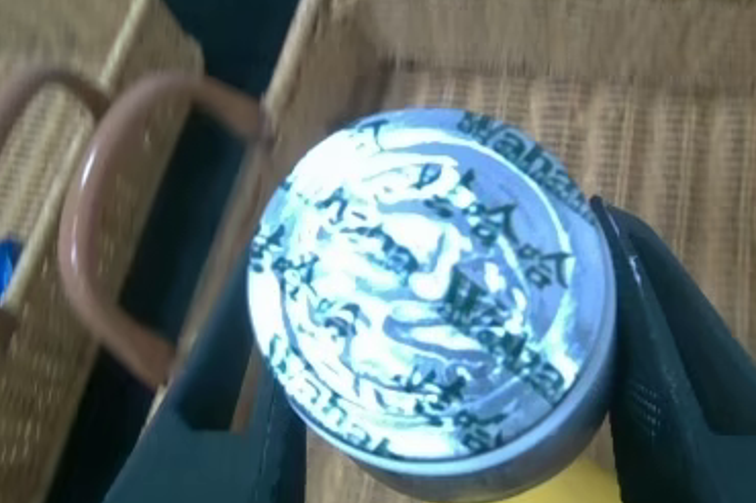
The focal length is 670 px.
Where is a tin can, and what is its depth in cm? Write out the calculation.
Pixel: (434, 291)
Edges: (249, 287), (613, 322)
Size in the image = sqrt((613 - 249)^2 + (322 - 287)^2) = 366 px
Real size ≈ 4.9 cm
Distance = focal length * real size / size in the image = 670 * 4.9 / 366 = 9.0 cm
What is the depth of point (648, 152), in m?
0.317
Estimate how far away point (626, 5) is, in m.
0.296
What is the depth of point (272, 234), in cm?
9.3
